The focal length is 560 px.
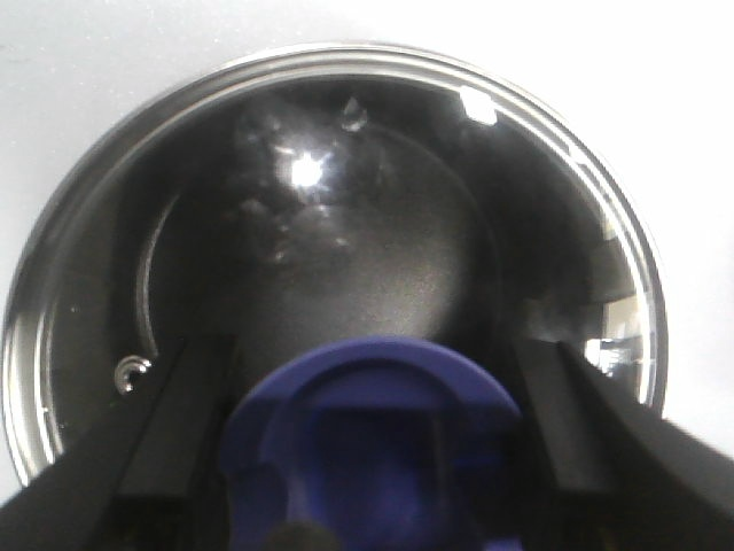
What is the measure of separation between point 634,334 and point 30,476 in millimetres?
175

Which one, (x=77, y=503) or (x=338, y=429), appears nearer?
(x=77, y=503)

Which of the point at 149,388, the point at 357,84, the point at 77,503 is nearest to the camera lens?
the point at 77,503

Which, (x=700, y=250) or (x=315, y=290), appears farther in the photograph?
(x=700, y=250)

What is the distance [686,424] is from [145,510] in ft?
0.86

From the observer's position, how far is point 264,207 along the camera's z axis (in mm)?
216

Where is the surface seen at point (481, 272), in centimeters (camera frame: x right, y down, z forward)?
(4.7, 0.9, 23.1)

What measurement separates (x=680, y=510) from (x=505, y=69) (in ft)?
0.61

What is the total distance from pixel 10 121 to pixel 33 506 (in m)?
0.18

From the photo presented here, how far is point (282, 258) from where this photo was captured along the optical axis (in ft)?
0.72

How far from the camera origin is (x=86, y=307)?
6.67 inches

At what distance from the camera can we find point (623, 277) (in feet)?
0.59

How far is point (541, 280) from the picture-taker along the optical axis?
214mm

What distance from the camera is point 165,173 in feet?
0.62

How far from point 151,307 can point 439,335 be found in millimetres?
115

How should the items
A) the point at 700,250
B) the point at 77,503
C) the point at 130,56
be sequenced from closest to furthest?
the point at 77,503
the point at 130,56
the point at 700,250

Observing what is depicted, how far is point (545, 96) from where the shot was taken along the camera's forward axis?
228mm

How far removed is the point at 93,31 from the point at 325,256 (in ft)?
0.39

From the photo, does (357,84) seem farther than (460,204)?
No

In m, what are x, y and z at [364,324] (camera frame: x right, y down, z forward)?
(-0.002, 0.030, 0.229)

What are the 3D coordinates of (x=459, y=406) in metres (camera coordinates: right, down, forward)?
(0.016, 0.027, 0.096)

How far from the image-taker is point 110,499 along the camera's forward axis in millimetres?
69

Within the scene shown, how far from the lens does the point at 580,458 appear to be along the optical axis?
8.2 centimetres
